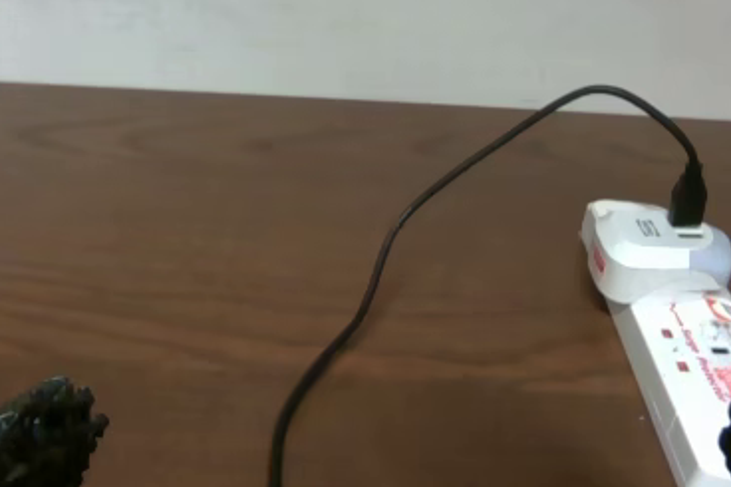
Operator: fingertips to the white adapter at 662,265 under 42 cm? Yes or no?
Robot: yes
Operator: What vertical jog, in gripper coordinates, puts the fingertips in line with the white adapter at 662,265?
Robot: down: 9.7 cm
